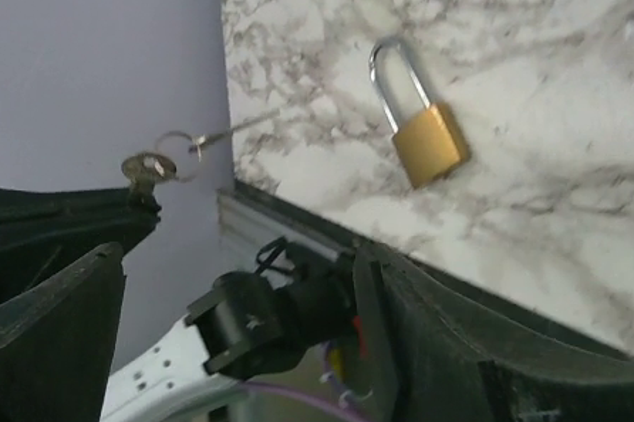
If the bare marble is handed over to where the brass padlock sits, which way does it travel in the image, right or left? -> left
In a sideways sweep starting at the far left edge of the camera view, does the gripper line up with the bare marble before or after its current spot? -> after
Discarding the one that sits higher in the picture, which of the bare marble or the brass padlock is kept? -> the brass padlock
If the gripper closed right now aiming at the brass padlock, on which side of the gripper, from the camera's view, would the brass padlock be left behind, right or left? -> right
